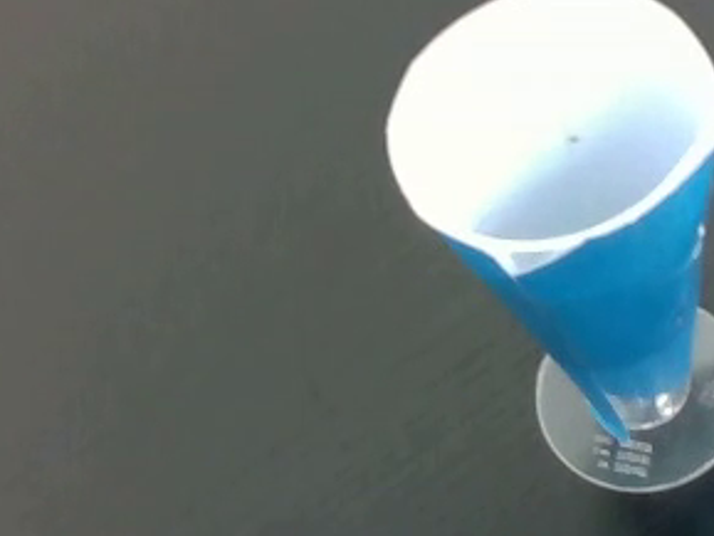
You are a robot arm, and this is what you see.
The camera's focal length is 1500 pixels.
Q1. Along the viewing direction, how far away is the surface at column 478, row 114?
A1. 27.7 cm.

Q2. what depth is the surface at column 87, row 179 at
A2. 46.0 cm.

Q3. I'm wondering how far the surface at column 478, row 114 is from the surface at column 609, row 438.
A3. 11.9 cm.

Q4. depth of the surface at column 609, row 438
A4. 36.5 cm.

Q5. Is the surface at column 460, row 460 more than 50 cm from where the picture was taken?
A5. No.

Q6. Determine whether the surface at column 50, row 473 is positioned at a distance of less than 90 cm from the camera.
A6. Yes.

